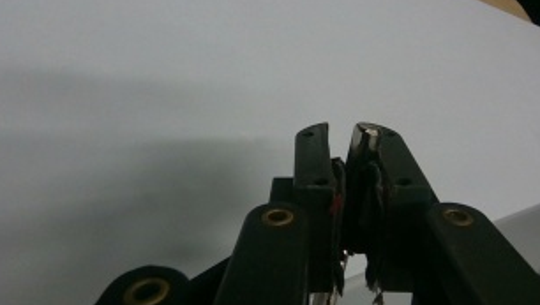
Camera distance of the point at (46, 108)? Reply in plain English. It's roughly 11.1 cm from the lens.
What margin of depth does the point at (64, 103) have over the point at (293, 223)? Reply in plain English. Something like 4.5 cm.
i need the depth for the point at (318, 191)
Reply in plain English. I'd say 7.7 cm.
